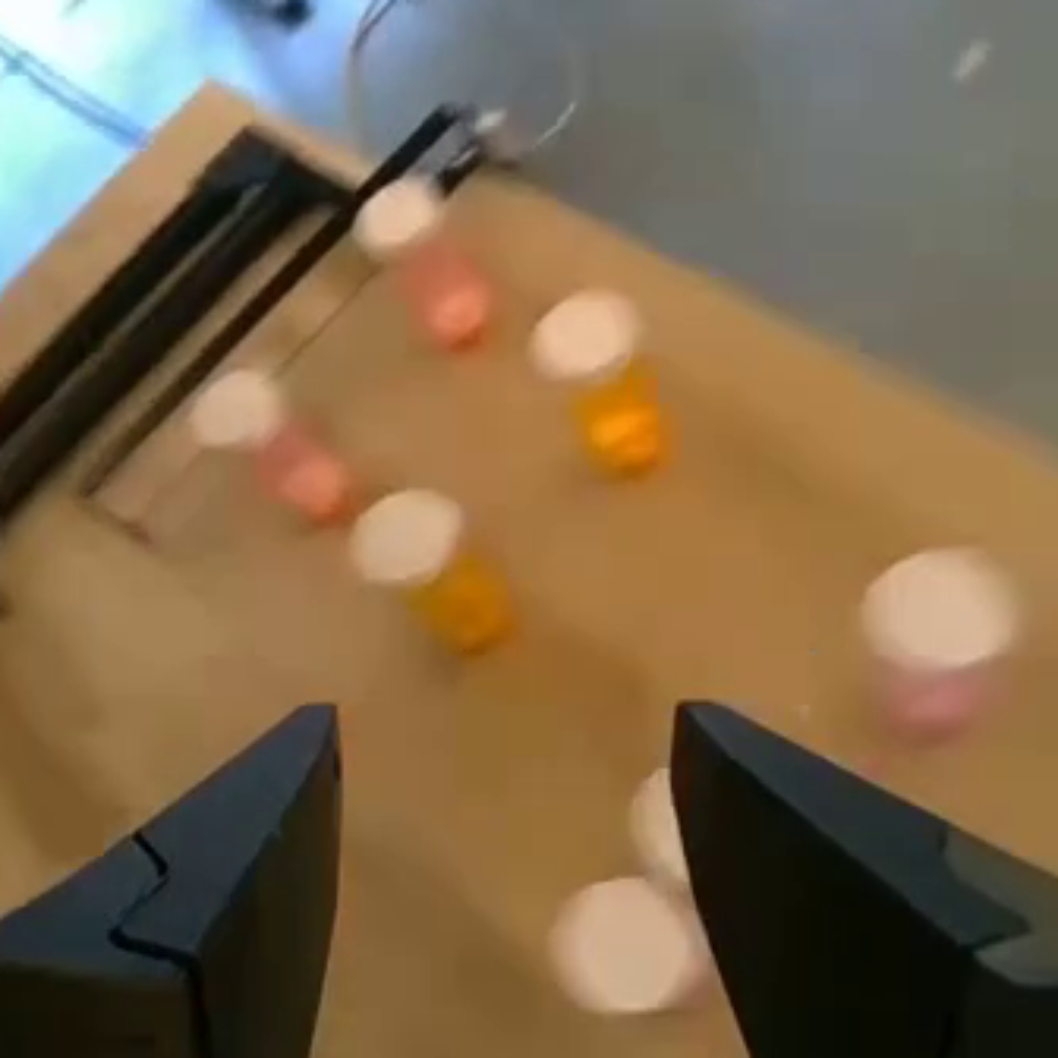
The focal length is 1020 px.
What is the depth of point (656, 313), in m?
0.34
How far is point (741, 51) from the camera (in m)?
1.65
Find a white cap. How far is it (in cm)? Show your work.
Location: (943, 618)
Opposite edges: (924, 552), (953, 668)
Apparent size = sqrt((953 - 924)**2 + (668 - 552)**2) = 120 px
True size ~ 2.5 cm
Depth = focal length * true size / apparent size = 1020 * 2.5 / 120 = 21.2 cm
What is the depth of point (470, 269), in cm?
37.8
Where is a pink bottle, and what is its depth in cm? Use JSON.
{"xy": [401, 218], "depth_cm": 31.7}
